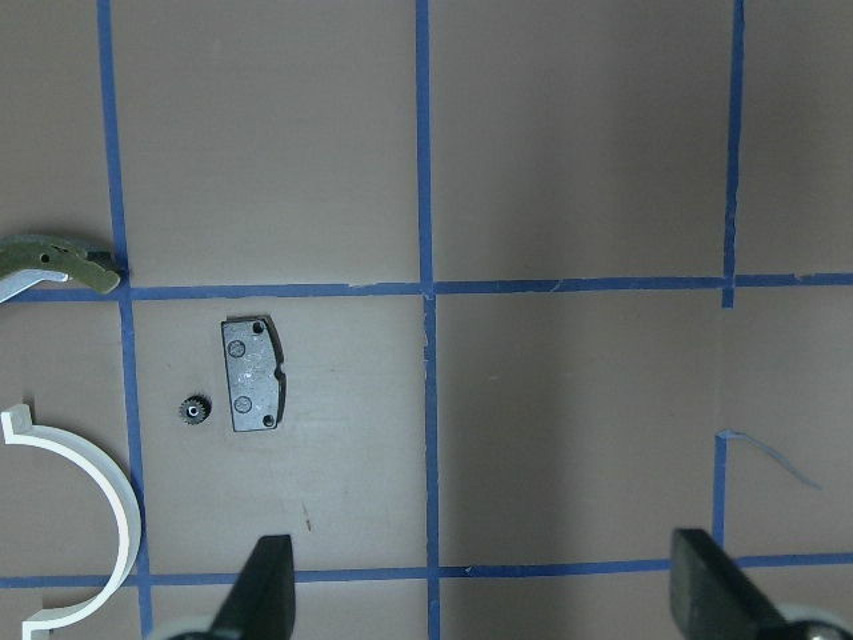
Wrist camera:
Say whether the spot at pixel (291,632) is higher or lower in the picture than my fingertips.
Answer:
Lower
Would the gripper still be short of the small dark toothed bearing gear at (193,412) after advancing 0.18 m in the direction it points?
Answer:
Yes
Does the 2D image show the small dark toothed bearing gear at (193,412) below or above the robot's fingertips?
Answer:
Above
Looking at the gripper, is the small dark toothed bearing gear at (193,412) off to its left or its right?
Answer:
Left
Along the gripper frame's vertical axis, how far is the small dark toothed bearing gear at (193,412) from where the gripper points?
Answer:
Down 0.052 m
